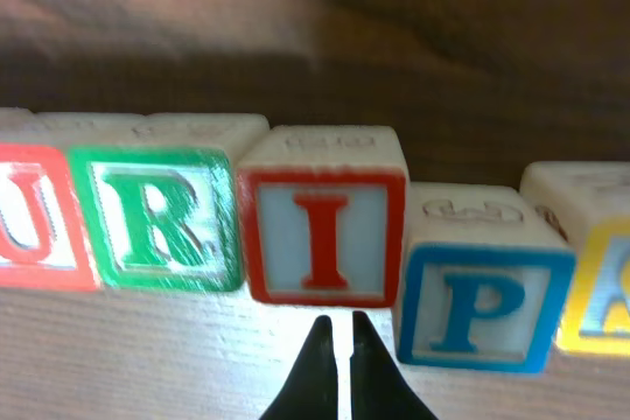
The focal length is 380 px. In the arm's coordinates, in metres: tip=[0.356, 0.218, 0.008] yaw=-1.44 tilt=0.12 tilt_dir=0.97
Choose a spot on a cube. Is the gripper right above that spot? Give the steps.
Cube: pixel (321, 174)
Spot straight below the gripper: (337, 305)
Offset right in the image ≈ 0.000 m
Offset up in the image ≈ 0.048 m
Image right, in the arm's axes = (cos(yaw), sin(yaw)) = (cos(-1.44), sin(-1.44)) = (0.130, -0.991)
Image up, in the arm's axes = (-sin(yaw), cos(yaw)) = (0.991, 0.130)
Move = offset right · image right + offset up · image up = 0.000 · (0.130, -0.991) + 0.048 · (0.991, 0.130) = (0.048, 0.006) m
New position = tip + move = (0.356, 0.218) + (0.048, 0.006) = (0.404, 0.224) m
Distance to move = √(0.048² + 0.006²) = 0.048 m
Lined up (within 0.02 m)? 0.048 ≥ 0.02, so no
